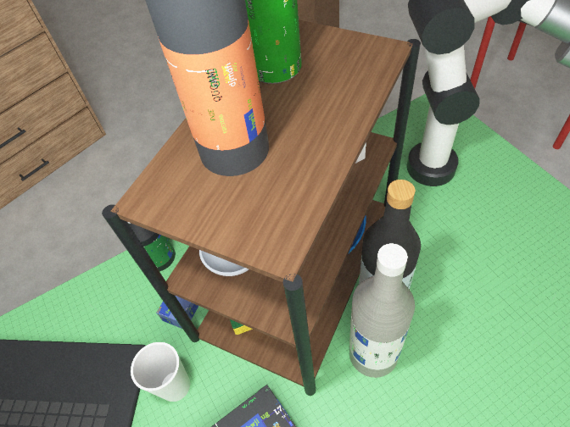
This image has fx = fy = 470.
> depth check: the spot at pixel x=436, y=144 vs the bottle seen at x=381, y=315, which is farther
the spot at pixel x=436, y=144
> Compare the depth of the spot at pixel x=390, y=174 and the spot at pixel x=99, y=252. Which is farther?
the spot at pixel x=99, y=252
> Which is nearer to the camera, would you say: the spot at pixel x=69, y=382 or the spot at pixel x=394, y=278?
the spot at pixel x=394, y=278
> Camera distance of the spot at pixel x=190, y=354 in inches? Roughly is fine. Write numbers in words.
thirty inches
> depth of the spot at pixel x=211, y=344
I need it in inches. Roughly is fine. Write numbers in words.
thirty inches
